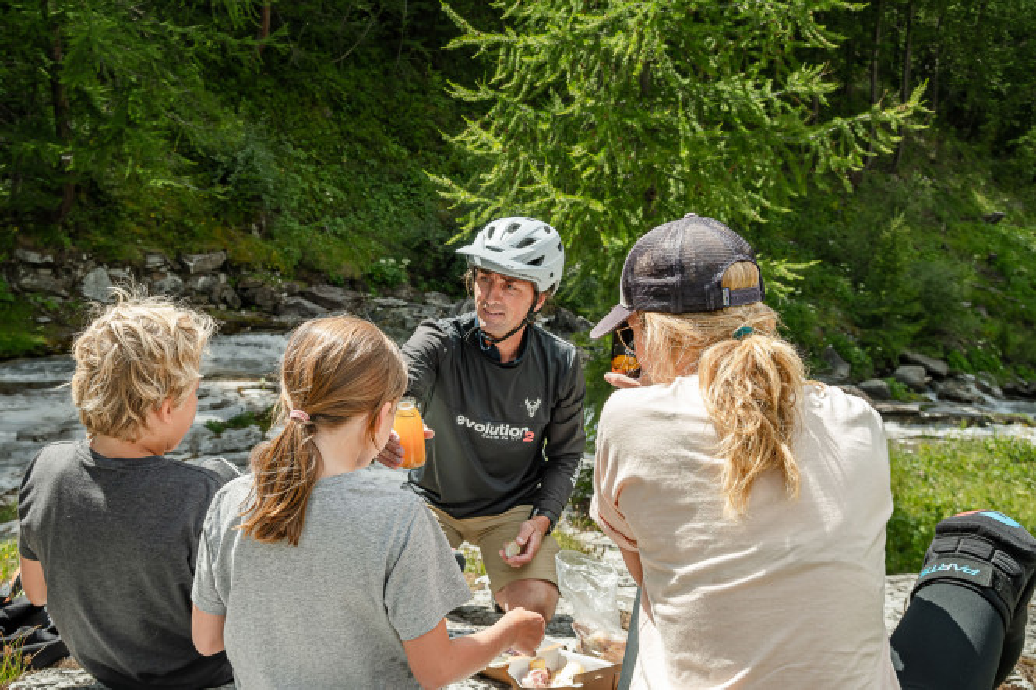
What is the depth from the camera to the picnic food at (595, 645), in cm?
350.6
